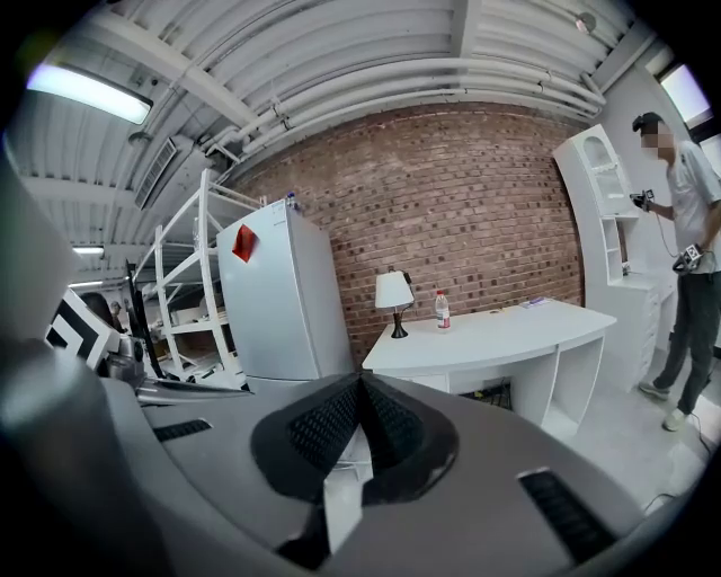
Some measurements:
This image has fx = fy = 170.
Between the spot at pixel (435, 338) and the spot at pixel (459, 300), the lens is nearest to the spot at pixel (435, 338).
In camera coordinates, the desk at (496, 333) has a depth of 67 cm.
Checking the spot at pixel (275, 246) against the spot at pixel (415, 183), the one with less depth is the spot at pixel (275, 246).
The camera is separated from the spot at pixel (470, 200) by 102 cm.
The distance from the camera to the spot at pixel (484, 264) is 104 cm.
